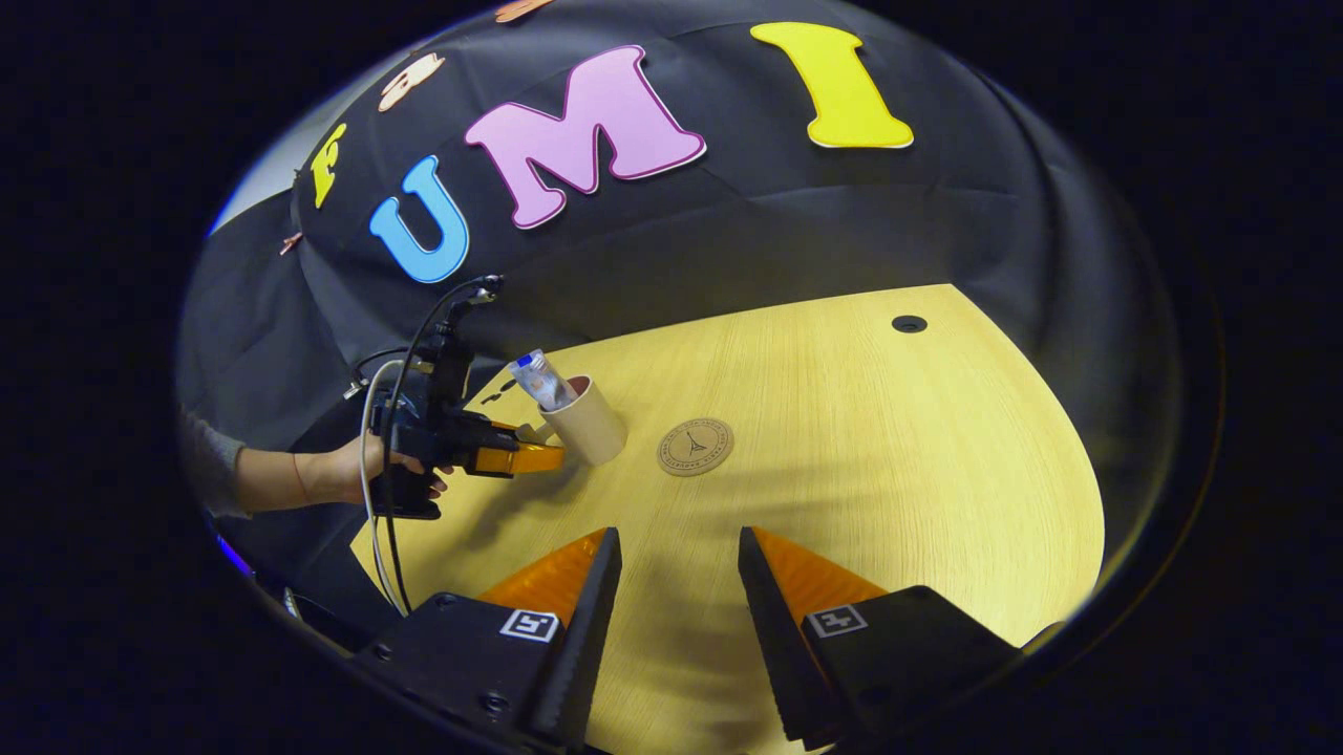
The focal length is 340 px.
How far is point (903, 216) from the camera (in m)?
0.364
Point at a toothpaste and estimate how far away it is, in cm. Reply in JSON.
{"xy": [537, 379], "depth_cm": 33.6}
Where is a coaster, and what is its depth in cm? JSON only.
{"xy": [694, 447], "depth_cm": 35.7}
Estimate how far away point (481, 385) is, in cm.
91.3
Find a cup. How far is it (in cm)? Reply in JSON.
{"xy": [583, 422], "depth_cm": 36.7}
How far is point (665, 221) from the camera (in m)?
0.478
